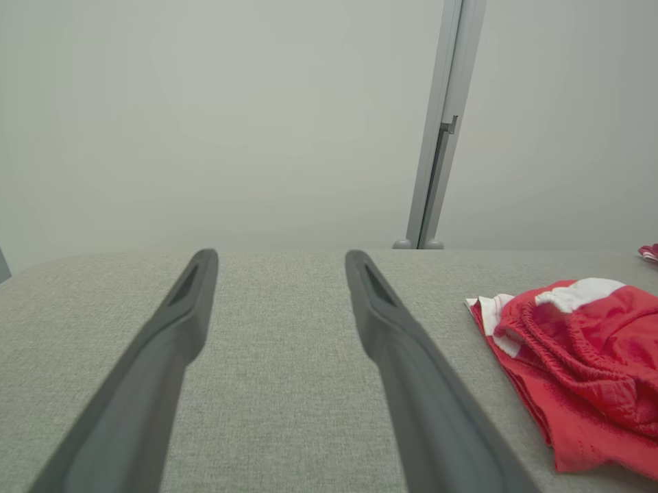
nearer to lens (the spot at (35, 368) / the spot at (162, 179)):
The spot at (35, 368).
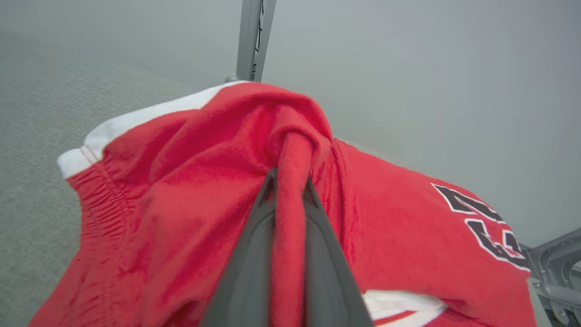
nearer to lens (the spot at (370, 122) / the spot at (125, 102)):
The spot at (125, 102).
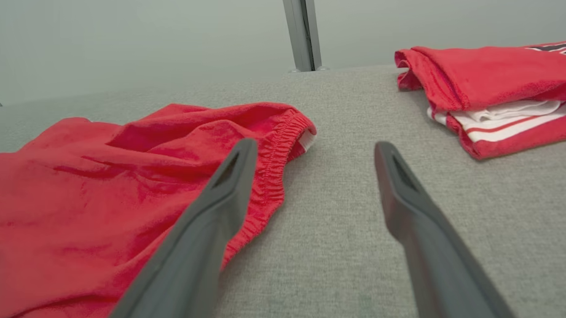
nearer to lens (the spot at (558, 315) / the spot at (369, 181)):
The spot at (558, 315).
